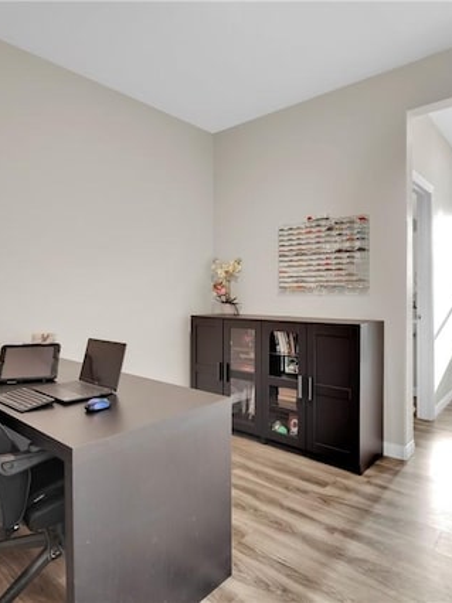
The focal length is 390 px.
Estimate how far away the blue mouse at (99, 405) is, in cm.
152.4
